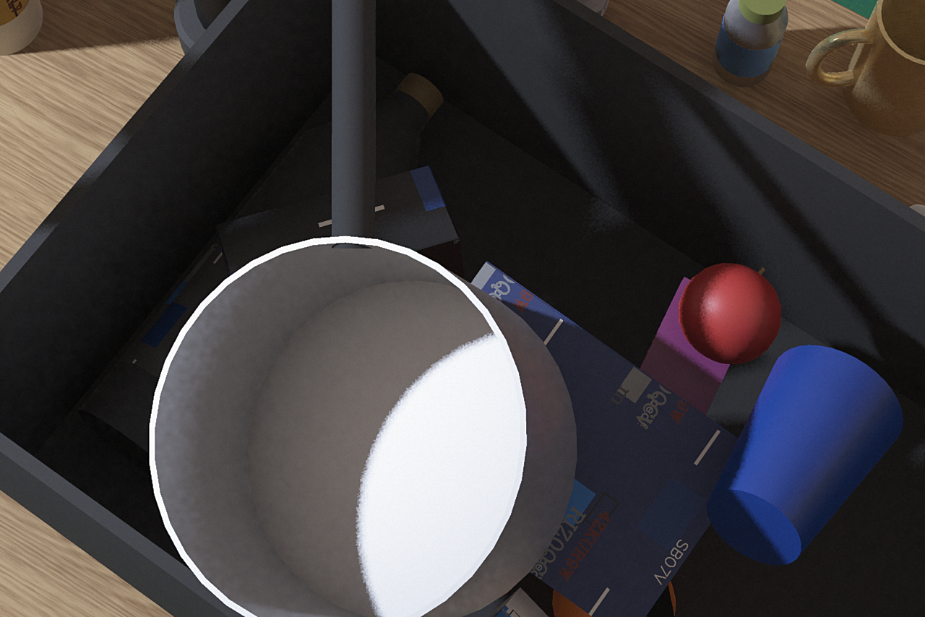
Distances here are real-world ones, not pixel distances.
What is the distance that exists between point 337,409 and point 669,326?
214 mm

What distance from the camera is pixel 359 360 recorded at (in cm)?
104.2

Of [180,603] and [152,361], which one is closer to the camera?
[180,603]

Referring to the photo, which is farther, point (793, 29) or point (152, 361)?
point (793, 29)

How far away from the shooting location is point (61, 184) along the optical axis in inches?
50.04

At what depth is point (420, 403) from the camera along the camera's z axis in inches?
40.48

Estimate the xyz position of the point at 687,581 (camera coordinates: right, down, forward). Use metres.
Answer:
(0.143, 0.174, 1.181)

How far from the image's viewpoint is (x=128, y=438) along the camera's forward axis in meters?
1.119

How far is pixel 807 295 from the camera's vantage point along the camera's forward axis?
1.191m

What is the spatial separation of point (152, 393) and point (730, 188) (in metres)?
0.373

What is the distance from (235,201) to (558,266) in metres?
0.222

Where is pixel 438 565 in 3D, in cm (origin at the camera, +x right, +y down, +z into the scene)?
(-1.3, 14.0, 101.3)

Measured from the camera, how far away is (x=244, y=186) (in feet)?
4.114

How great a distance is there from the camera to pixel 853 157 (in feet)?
4.226

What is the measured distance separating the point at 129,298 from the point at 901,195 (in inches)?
20.73

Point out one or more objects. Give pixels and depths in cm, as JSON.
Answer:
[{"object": "cup", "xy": [802, 452], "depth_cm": 96.8}, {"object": "pot", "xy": [359, 414], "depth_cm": 103.8}]

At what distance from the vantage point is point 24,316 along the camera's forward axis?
1056mm
